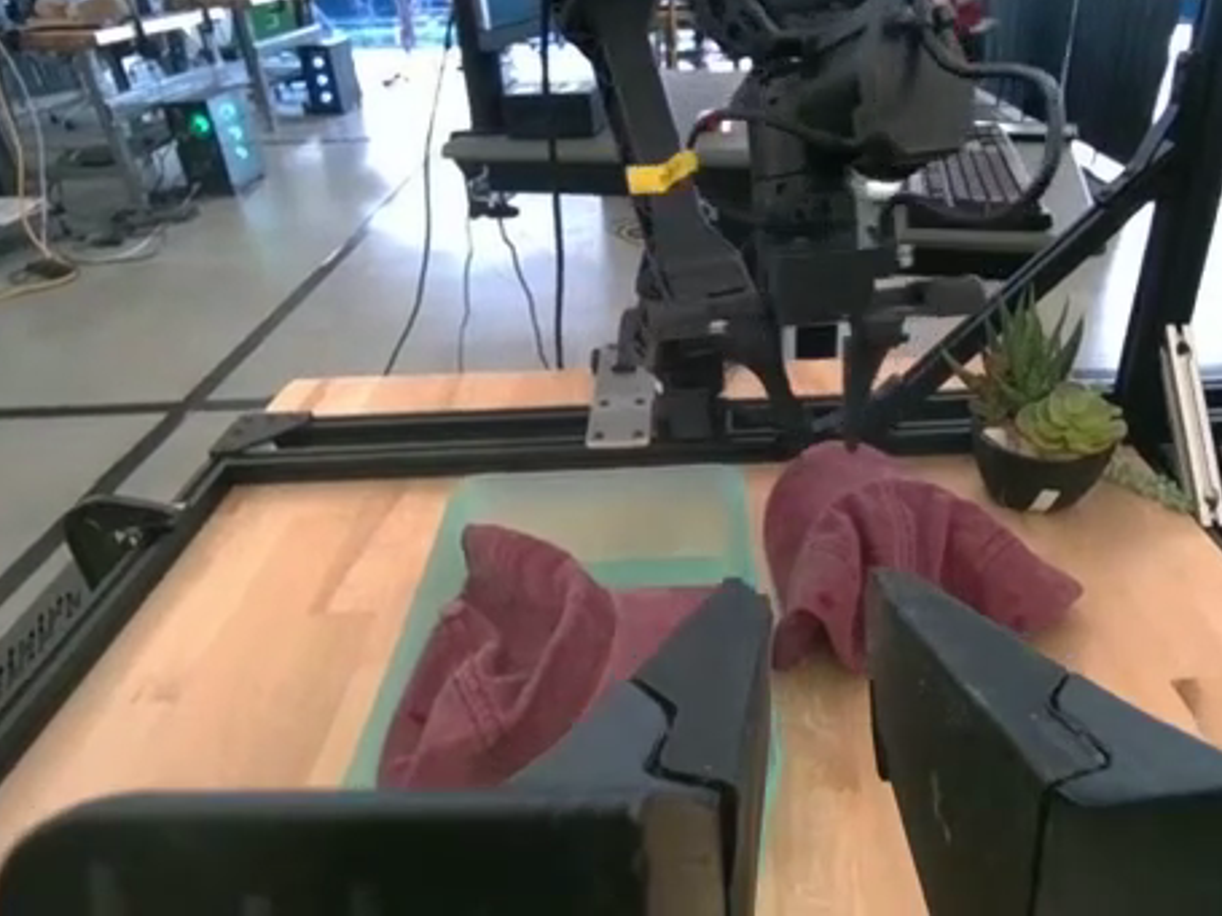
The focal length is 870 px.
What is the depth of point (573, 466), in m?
0.691
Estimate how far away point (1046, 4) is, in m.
3.840
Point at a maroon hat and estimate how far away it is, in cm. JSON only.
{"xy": [858, 517], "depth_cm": 52.4}
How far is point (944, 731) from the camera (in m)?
0.077
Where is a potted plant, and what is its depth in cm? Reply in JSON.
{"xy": [1048, 428], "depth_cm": 60.7}
